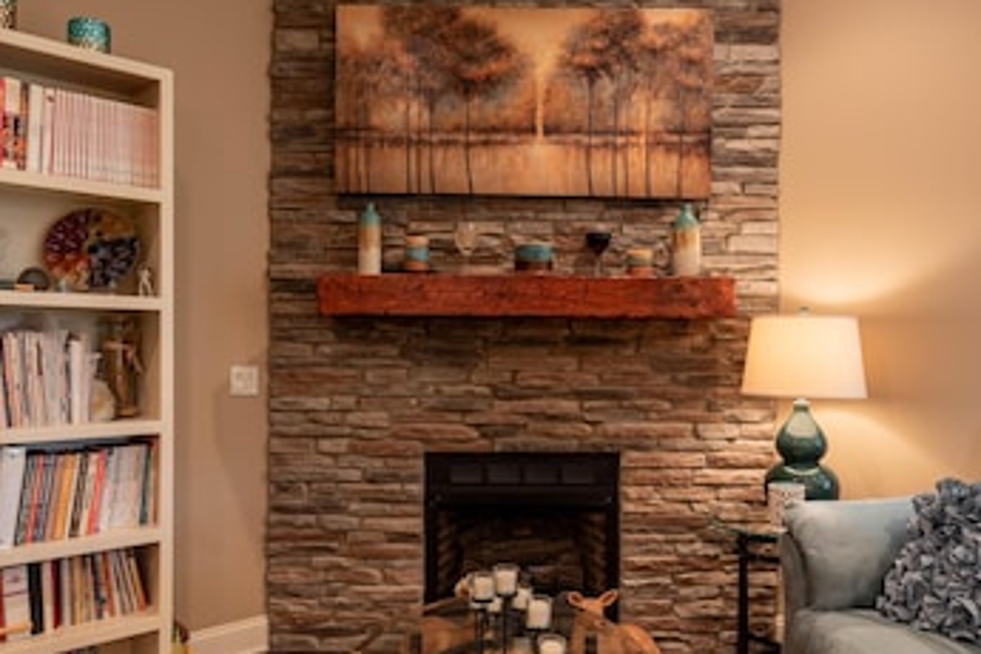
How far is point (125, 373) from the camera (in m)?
2.725
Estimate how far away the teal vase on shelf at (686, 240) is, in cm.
318.0
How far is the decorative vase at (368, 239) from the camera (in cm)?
317.4
